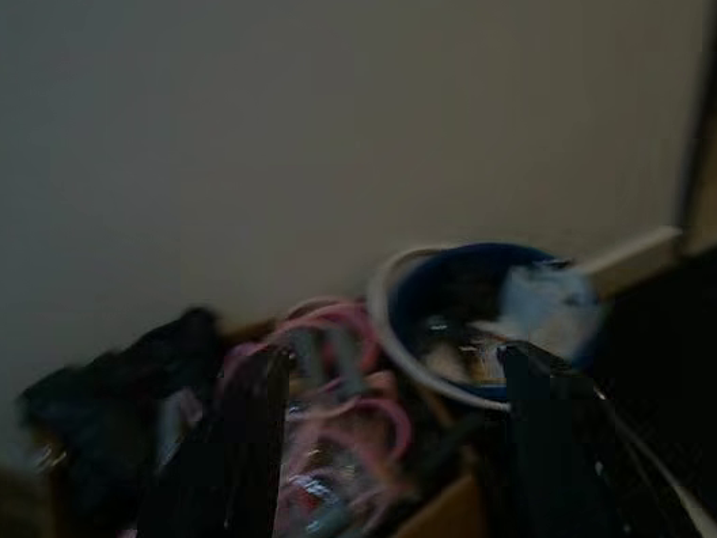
From the camera, how far is the spot at pixel (465,425)? I need it in inches. A rough figure will do.
Answer: 26
Would you say the spot at pixel (79,367) sits under 20 in away from the camera?
Answer: nope
Less than 10 in from the camera: is that where the spot at pixel (523,351) is?
Answer: yep
Tell me the distance from the camera to the spot at pixel (261,296). I need it in inches. A rough figure will do.
Answer: 33
Report the depth value at the spot at pixel (682,86). I need it in inches. A rough figure will do.
Answer: 35
